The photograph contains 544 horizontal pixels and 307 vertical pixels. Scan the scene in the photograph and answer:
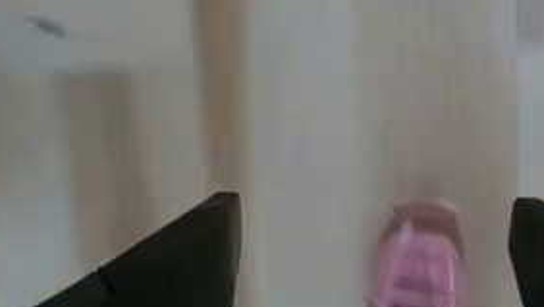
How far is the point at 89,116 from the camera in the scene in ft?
0.592

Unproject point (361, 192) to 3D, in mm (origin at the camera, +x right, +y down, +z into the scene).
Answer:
(25, 10, 171)

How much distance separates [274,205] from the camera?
0.176 metres

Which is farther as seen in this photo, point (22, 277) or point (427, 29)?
point (22, 277)

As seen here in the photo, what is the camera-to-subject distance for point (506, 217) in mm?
166

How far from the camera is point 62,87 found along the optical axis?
0.591 feet

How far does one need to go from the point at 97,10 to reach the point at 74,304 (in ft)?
0.397

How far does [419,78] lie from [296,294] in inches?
2.76

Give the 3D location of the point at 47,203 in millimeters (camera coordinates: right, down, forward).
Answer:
(-65, 14, 188)

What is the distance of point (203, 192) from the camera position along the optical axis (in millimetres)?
179

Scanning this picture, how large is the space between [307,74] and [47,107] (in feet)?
0.247

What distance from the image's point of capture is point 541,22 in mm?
155

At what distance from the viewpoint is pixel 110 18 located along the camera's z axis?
6.85 inches

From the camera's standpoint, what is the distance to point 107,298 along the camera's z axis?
2.79 inches

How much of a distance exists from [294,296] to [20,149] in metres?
0.090

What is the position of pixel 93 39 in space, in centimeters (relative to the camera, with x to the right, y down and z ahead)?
(-4.9, -3.2, 17.6)

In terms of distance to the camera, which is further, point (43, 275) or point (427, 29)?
point (43, 275)

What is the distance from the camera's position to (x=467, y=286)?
0.172 m

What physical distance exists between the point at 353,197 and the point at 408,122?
0.025m

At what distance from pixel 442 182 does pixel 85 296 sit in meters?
0.117
